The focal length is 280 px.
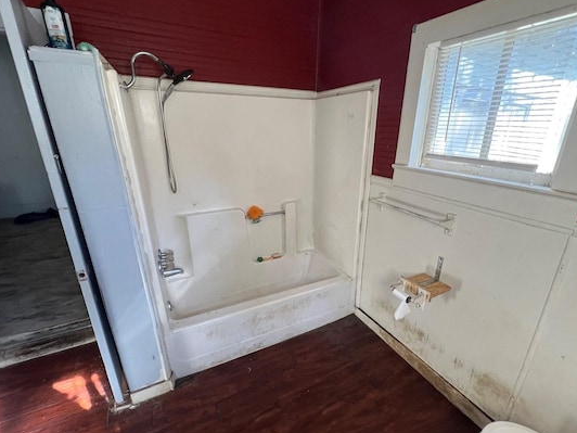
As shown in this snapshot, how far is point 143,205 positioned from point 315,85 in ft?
5.41

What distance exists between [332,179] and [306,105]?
66 cm

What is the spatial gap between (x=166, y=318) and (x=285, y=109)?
67.5 inches

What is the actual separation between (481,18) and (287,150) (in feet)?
4.89

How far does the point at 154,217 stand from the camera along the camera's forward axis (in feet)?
6.76

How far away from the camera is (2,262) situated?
2.95 meters

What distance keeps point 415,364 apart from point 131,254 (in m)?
1.72

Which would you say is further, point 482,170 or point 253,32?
point 253,32

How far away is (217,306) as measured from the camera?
6.89ft

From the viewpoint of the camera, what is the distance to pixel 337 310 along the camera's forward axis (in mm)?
2102

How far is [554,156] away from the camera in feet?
3.31

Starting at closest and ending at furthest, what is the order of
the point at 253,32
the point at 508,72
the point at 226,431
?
the point at 508,72 < the point at 226,431 < the point at 253,32

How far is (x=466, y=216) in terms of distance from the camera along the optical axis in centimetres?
128

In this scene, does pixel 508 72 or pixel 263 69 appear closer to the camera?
pixel 508 72

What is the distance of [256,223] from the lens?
7.88 ft

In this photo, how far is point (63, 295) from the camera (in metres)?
2.36

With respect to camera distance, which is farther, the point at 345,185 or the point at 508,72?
the point at 345,185

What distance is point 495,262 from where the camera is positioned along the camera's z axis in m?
1.19

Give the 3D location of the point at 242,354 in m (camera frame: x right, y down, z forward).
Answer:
(-0.29, 0.91, 1.79)

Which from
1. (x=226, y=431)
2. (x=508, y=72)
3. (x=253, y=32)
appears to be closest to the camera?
(x=508, y=72)

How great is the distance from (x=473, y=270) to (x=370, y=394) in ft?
2.96

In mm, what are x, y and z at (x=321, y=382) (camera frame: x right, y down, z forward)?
(204, 997, 1596)

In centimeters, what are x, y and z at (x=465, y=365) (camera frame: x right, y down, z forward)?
(94, 79, 136)
